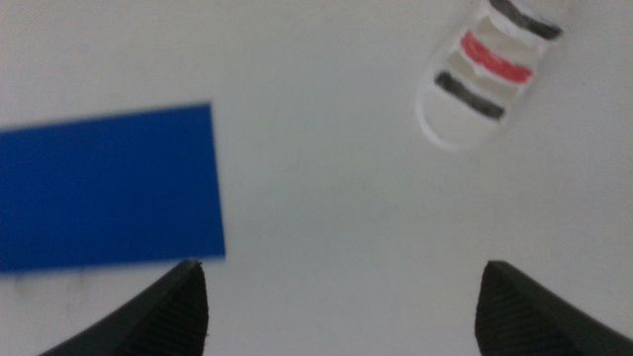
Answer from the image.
Looking at this frame, how far are the fingertips from the shoe at pixel [490, 63], in centimetres? Just the number.
16.2
